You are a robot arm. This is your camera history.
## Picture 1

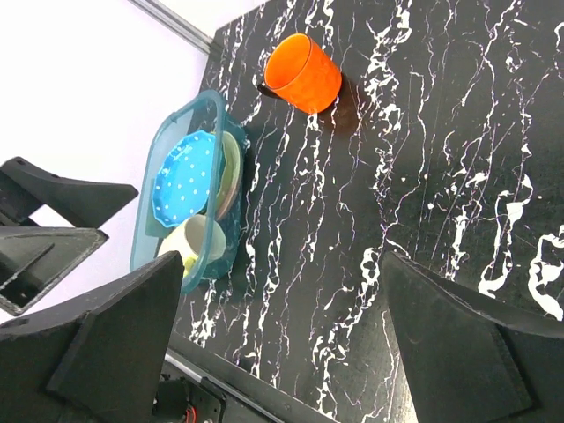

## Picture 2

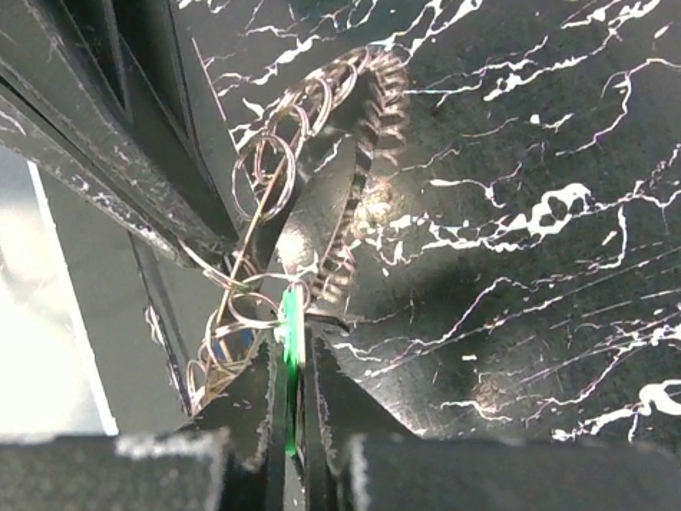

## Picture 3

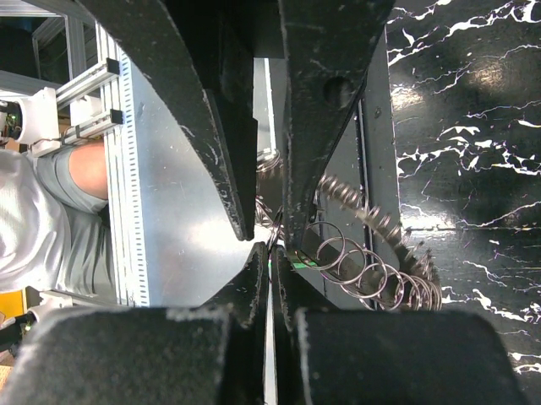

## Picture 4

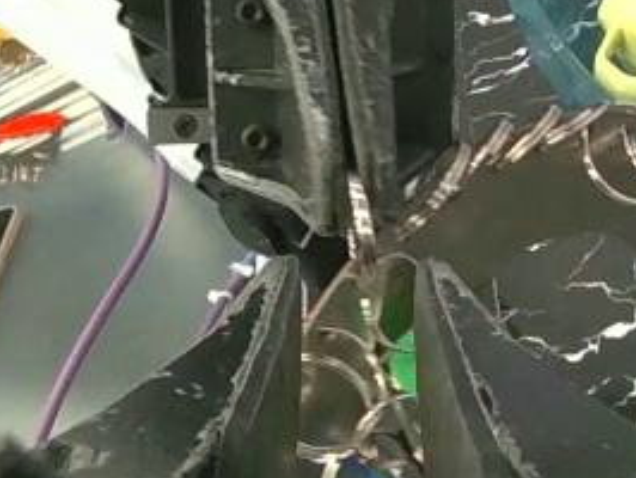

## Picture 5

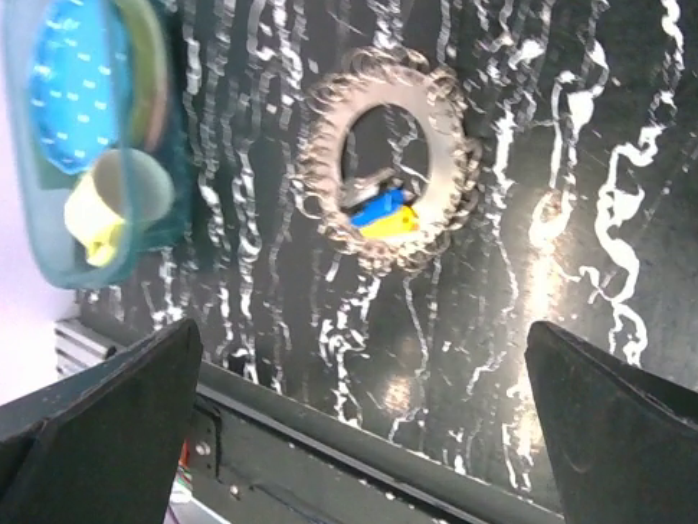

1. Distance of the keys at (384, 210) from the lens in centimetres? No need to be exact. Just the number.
41
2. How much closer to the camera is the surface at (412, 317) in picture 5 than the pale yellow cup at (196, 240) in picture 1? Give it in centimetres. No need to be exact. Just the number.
15
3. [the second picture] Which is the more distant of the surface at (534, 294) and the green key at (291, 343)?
surface at (534, 294)
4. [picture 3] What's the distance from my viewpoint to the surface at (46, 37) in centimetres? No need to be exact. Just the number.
228
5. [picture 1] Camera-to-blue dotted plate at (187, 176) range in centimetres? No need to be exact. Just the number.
68
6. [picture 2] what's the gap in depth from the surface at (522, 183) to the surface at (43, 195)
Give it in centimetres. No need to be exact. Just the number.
7
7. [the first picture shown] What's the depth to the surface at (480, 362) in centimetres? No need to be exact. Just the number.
8
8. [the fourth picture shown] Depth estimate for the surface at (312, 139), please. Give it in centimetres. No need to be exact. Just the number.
16
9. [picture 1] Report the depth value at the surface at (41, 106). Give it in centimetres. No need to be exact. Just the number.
66
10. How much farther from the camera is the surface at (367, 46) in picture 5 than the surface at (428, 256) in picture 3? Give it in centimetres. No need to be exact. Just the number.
5
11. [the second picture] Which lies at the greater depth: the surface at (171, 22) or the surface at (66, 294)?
surface at (66, 294)
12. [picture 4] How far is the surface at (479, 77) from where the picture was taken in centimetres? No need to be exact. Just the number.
65
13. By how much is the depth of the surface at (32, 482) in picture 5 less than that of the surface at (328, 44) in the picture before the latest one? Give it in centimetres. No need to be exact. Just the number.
10
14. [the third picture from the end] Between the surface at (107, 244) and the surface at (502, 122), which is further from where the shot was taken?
surface at (107, 244)
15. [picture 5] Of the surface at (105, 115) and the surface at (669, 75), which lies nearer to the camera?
surface at (669, 75)
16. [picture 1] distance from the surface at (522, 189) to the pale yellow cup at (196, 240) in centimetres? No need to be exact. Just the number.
44
